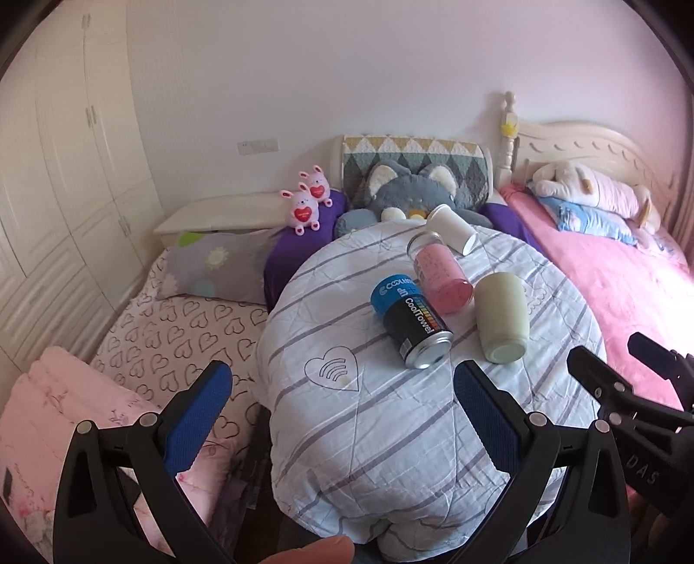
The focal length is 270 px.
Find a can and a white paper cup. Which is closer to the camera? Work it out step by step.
Can: at (420, 333), depth: about 27.3 cm
White paper cup: at (454, 230), depth: about 46.1 cm
Depths: 27.3 < 46.1
Closer: can
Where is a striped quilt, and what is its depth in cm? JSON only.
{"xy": [377, 451], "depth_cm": 23.0}
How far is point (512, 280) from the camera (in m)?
0.306
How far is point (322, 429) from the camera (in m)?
0.255
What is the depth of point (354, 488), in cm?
21.8
